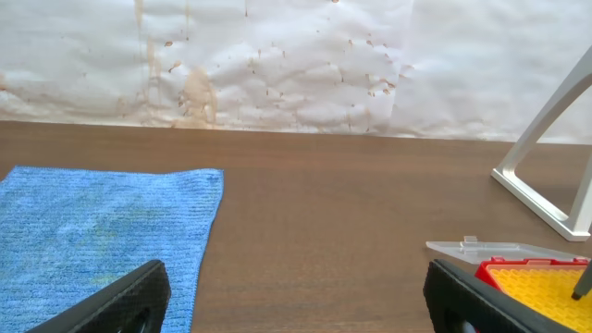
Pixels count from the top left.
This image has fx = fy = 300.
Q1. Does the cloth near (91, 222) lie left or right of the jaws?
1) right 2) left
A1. 2)

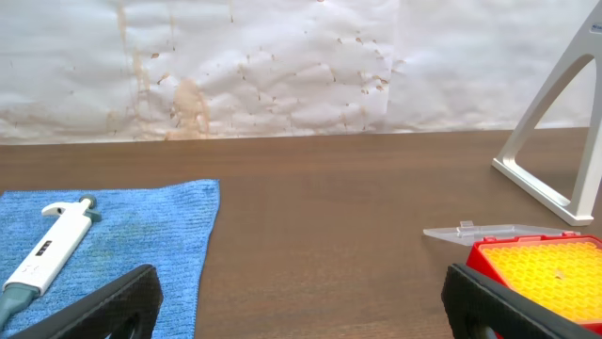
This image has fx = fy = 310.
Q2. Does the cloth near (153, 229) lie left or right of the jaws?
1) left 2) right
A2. 1)

